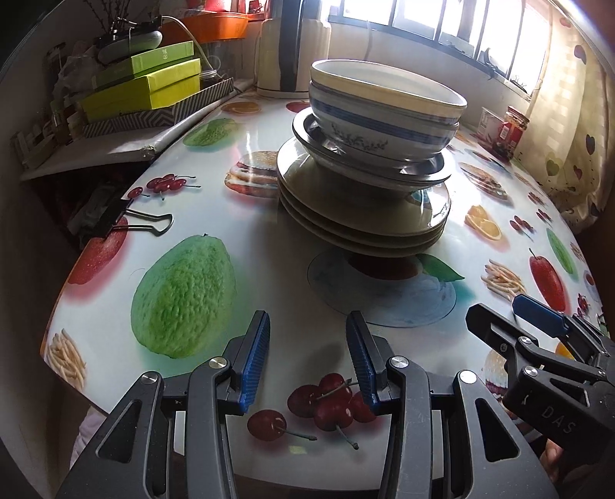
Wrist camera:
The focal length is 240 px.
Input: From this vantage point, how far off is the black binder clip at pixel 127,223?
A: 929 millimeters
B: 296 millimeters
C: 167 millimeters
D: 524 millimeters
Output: C
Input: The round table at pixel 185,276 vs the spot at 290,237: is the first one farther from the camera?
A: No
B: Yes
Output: A
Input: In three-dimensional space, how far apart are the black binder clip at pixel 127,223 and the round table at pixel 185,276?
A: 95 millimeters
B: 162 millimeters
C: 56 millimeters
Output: A
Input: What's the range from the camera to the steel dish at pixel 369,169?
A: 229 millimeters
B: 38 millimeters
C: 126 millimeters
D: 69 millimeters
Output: C
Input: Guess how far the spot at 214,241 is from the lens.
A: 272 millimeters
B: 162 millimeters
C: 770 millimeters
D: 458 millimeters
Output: B
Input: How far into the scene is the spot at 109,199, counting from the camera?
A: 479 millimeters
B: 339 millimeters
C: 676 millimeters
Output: A
